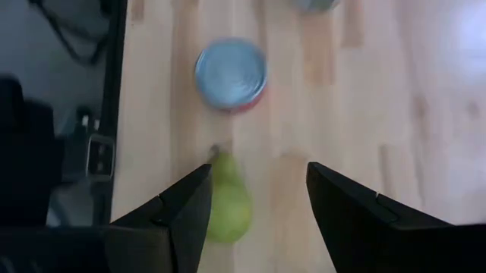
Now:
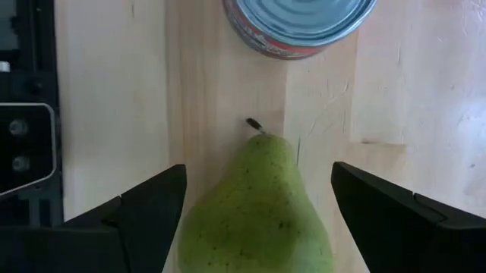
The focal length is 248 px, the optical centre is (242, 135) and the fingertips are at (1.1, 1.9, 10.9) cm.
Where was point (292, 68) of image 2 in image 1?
[238, 118]
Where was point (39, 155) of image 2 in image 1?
[106, 161]
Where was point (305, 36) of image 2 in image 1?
[239, 100]
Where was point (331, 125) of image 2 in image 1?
[261, 146]
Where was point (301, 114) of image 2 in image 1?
[243, 141]
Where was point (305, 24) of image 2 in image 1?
[238, 96]
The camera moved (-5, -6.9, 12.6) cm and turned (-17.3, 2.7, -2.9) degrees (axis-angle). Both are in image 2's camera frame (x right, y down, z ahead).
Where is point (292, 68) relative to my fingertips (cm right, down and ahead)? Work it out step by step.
Match in image 1: (238, 118)
Lens distortion: small
Without the rotation = (238, 118) rotated by (17.3, -2.7, 2.9) degrees = (228, 38)
Parallax in x = 228 - 292 = -64 px
Pixels from centre = 228 - 242 = -14 px
Depth = (focal length * move right - pixels from centre * move ahead) / parallax = (248 * (-5) - (-14) * 12.6) / (-64) = (-1240 - (-176.4)) / (-64) = -1063.6 / (-64) = 16.6 cm
Right of the camera = (x - centre x) * depth / focal length = (292 - 242) * 16.6 / 248 = 3.3 cm
Down from the camera = (y - centre y) * depth / focal length = (68 - 135) * 16.6 / 248 = -4.5 cm
Offset = (right, down, depth) - fingertips = (3.3, -4.5, 16.6) - (1.1, 1.9, 10.9) = (2.2, -6.4, 5.7) cm
Between the fingers? no
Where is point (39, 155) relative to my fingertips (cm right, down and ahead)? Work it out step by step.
Match in image 1: (106, 161)
Lens distortion: small
Without the rotation = (106, 161) rotated by (17.3, -2.7, 2.9) degrees = (88, 77)
Parallax in y = 77 - 155 = -78 px
Pixels from centre = 77 - 135 = -58 px
Depth = (focal length * move down - pixels from centre * move ahead) / parallax = (248 * (-6.9) - (-58) * 12.6) / (-78) = (-1711.2 - (-730.8)) / (-78) = -980.4 / (-78) = 12.6 cm
Right of the camera ≈ -10.5 cm
Down from the camera ≈ 1.0 cm
Offset = (right, down, depth) - fingertips = (-10.5, 1.0, 12.6) - (1.1, 1.9, 10.9) = (-11.6, -0.9, 1.7) cm
Between the fingers? no
